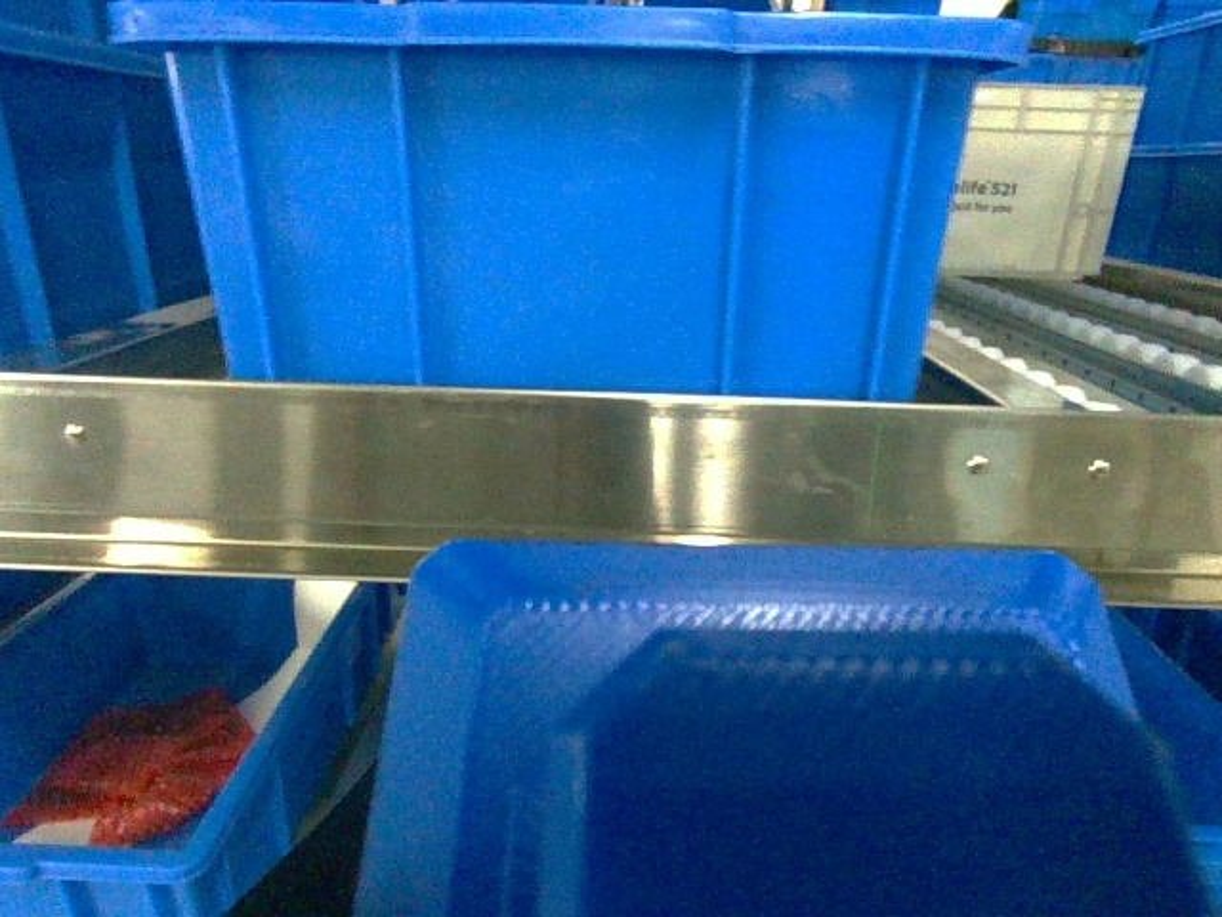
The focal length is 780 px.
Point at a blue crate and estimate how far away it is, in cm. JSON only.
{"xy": [121, 639], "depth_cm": 94.2}
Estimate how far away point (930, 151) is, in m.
0.30
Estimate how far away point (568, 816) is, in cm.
6.1
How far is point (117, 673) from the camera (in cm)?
93.3
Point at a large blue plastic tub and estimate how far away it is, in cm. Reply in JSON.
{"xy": [516, 195], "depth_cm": 30.6}
